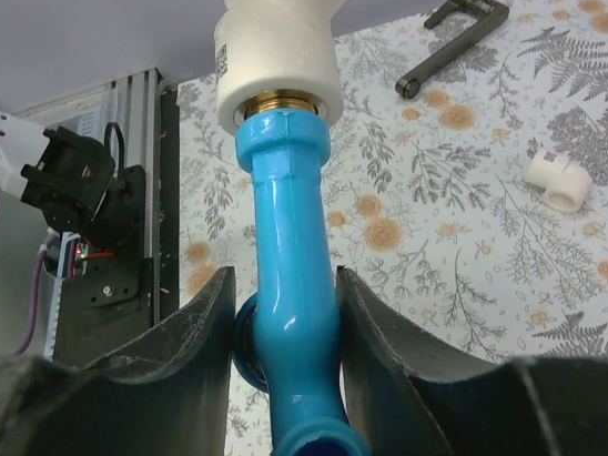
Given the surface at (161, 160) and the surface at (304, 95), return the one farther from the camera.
The surface at (161, 160).

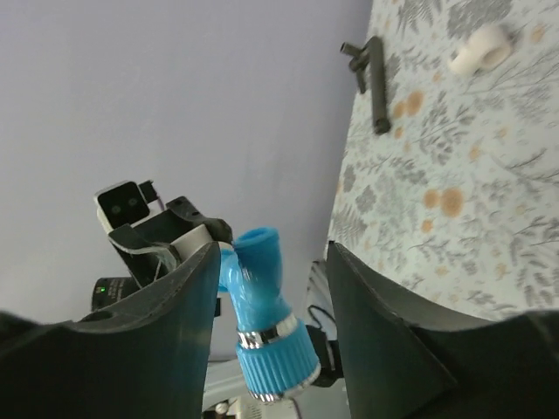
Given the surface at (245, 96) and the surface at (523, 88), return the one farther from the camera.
The surface at (245, 96).

